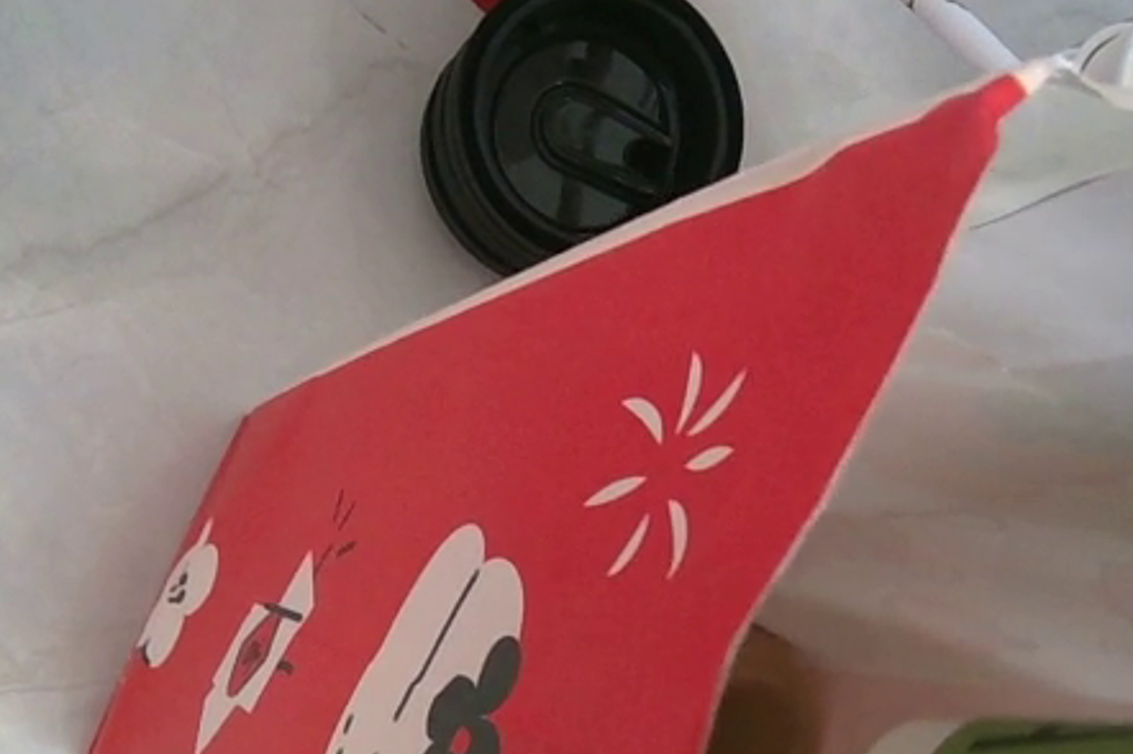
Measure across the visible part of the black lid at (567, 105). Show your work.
Actual size: about 9.8 cm
Endpoints: (426, 171), (717, 37)
Size in the image = sqrt((717 - 426)^2 + (171 - 37)^2) = 320 px
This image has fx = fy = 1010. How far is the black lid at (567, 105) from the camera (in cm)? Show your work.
Distance from the camera = focal length * actual size / size in the image = 1010 * 9.8 / 320 = 30.9 cm
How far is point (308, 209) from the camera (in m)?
0.32
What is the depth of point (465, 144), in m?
0.29
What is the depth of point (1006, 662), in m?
0.22
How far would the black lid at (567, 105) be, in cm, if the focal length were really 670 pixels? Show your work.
Distance from the camera = focal length * actual size / size in the image = 670 * 9.8 / 320 = 20.5 cm
